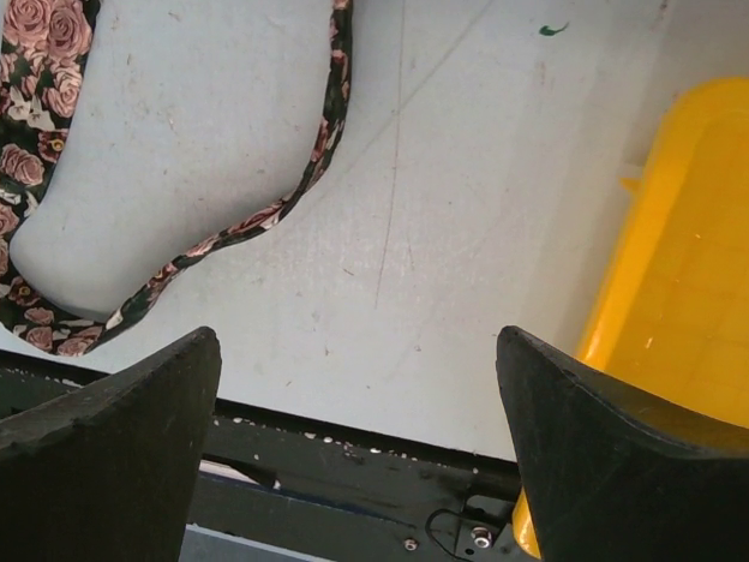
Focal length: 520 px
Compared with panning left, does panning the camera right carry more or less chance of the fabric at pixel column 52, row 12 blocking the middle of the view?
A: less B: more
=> A
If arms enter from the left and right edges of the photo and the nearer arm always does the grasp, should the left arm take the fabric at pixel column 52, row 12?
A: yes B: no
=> A
